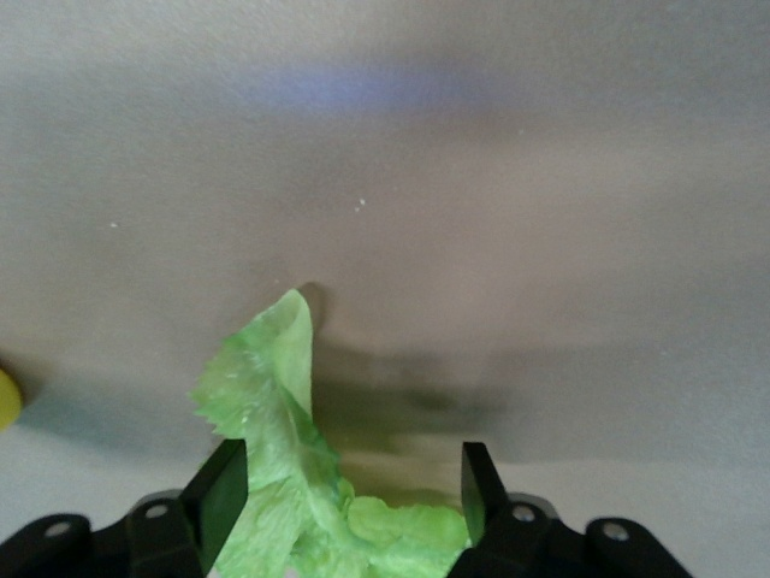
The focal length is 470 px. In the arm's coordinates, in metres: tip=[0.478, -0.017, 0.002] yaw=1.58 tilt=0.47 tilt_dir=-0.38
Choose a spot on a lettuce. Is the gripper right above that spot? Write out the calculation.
Lettuce: at (303, 524)
Going straight down, the gripper lands at: (357, 460)
Error right in the picture ~ -0.015 m
Error up in the picture ~ -0.016 m
Picture right, in the arm's axes = (cos(yaw), sin(yaw)) = (cos(1.58), sin(1.58)) = (-0.009, 1.000)
Picture up, in the arm's axes = (-sin(yaw), cos(yaw)) = (-1.000, -0.009)
Move = error right * picture right + error up * picture up = -0.015 * (-0.009, 1.000) + (-0.016) * (-1.000, -0.009) = (0.016, -0.015) m
New position = tip + move = (0.478, -0.017) + (0.016, -0.015) = (0.494, -0.032) m
Distance to move = sqrt(0.016**2 + (-0.015)**2) = 0.022 m
Lined up (within 0.02 m)? 0.022 >= 0.02, so no
